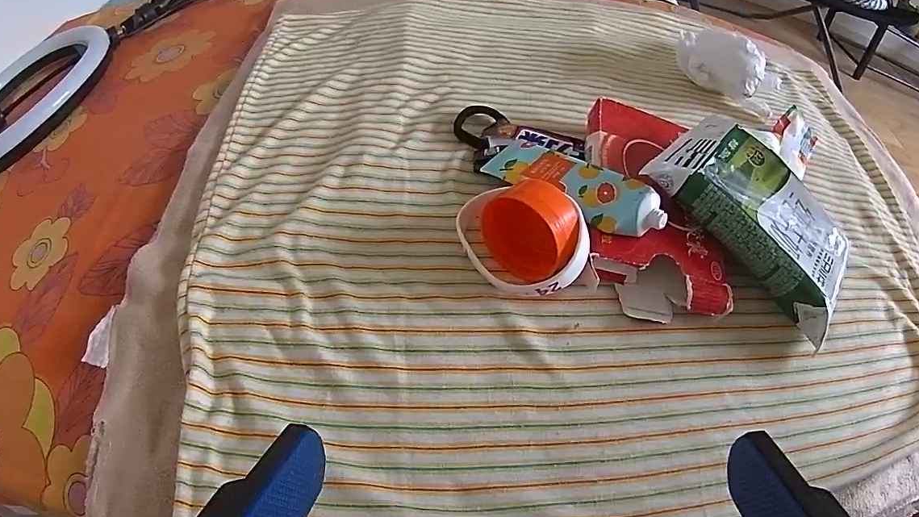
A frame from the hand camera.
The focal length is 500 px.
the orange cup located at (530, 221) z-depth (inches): 9.0
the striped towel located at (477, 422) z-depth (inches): 8.3
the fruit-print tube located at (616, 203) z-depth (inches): 10.0
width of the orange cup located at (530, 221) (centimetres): 4.8
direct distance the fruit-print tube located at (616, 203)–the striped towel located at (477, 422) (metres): 0.130
